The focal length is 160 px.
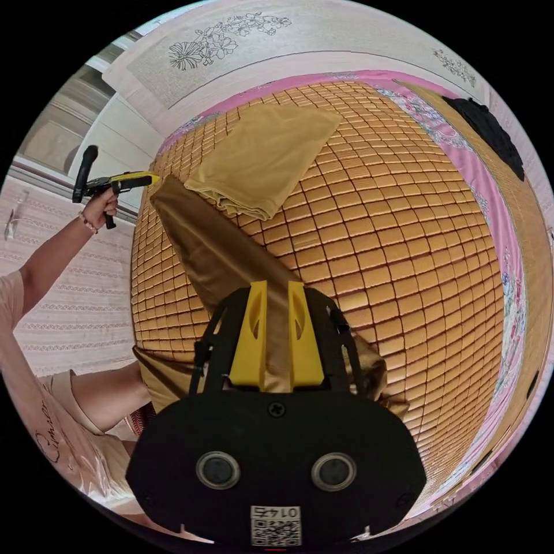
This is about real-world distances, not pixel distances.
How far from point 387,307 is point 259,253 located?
0.632 feet

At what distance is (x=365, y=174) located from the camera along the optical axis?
0.20 meters

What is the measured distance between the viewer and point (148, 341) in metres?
0.30

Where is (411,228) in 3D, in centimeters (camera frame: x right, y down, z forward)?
(19.2, -7.8, 18.0)

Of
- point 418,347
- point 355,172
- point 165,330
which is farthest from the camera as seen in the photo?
point 165,330

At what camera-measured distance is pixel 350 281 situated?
19.8 cm

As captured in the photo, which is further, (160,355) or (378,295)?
(160,355)

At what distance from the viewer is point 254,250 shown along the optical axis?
23.7 cm

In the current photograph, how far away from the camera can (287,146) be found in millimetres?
235

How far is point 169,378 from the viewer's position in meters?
0.27

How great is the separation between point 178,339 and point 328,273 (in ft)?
0.96

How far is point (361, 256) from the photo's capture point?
0.20 m

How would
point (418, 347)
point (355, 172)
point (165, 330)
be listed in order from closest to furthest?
point (418, 347), point (355, 172), point (165, 330)

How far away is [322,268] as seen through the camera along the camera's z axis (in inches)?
8.23

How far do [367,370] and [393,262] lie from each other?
150mm

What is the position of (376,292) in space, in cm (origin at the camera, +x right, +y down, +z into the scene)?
(12.8, 1.3, 18.9)

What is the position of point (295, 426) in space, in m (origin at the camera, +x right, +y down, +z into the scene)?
(0.006, 0.045, 0.039)

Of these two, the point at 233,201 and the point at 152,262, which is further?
the point at 152,262

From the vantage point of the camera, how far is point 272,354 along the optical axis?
216 millimetres

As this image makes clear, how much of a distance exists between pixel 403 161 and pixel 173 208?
46.7 cm

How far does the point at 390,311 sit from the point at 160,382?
1.537 feet

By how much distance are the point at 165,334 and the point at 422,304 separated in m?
0.45

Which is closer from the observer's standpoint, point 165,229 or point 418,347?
point 418,347
